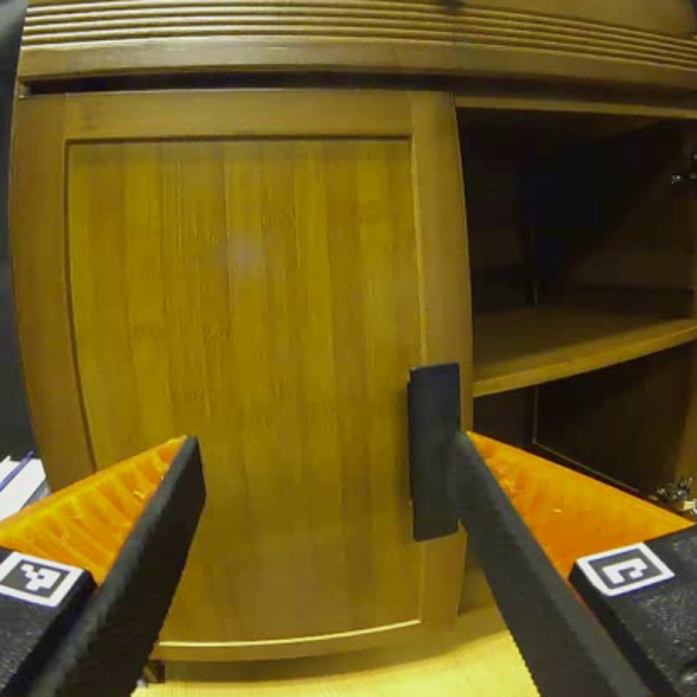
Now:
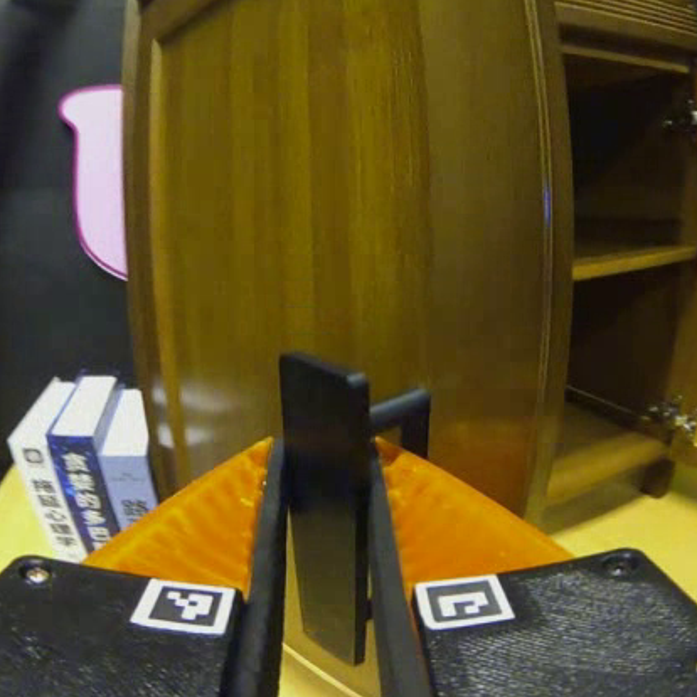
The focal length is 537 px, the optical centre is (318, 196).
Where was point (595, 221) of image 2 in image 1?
[598, 287]
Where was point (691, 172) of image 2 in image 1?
out of view
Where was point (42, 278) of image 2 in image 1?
[11, 351]
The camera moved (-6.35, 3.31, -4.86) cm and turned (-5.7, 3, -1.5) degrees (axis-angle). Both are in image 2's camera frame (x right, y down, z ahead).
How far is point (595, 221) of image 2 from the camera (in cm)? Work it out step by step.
Match in image 1: (598, 287)
Lens distortion: too large to triangulate
Depth ≈ 61.0 cm
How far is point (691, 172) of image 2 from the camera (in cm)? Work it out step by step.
Match in image 1: out of view, so can't triangulate
Depth ≈ 45.1 cm
